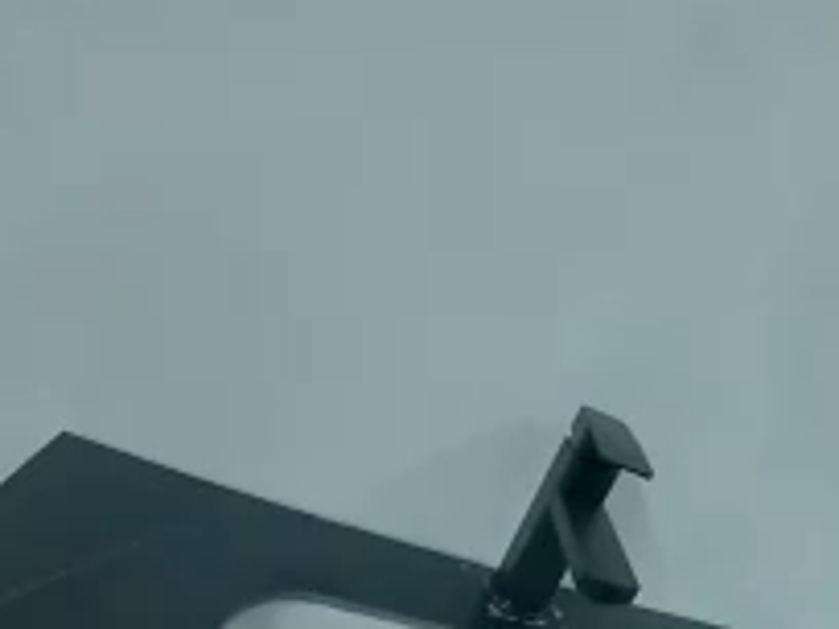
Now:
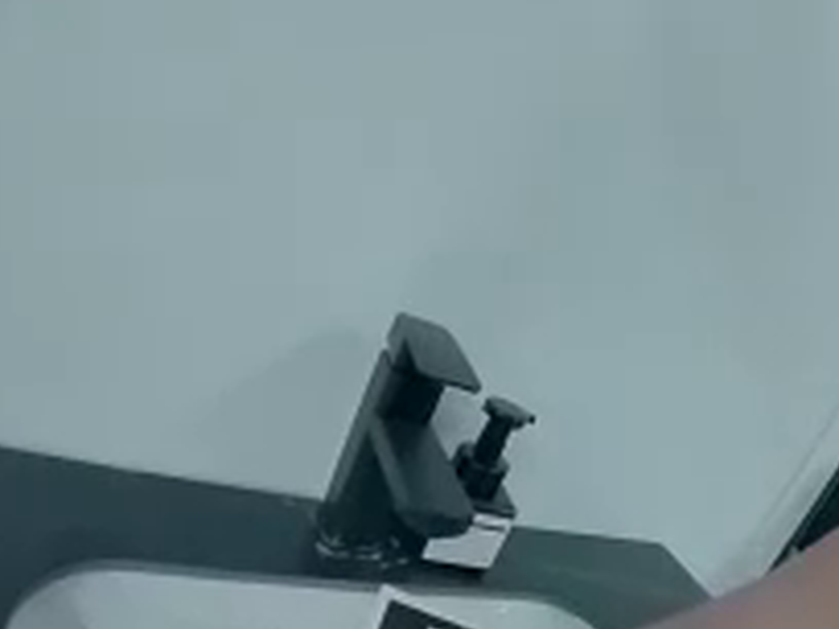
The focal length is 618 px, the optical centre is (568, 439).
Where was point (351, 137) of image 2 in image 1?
[554, 254]
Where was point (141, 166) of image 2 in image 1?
[378, 266]
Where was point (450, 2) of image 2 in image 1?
[641, 141]
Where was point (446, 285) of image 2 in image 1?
[627, 386]
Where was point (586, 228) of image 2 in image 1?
[754, 340]
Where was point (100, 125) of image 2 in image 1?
[347, 229]
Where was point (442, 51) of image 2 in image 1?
[634, 183]
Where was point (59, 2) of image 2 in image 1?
[319, 125]
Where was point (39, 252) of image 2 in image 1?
[284, 328]
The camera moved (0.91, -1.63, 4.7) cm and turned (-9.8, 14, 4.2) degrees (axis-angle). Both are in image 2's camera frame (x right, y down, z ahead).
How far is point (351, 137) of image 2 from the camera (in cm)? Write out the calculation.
Same point in image 1: (554, 254)
Lens distortion: too large to triangulate
Estimated depth ≈ 36.4 cm
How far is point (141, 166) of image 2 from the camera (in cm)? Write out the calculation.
Same point in image 1: (378, 266)
Lens distortion: too large to triangulate
Estimated depth ≈ 31.3 cm
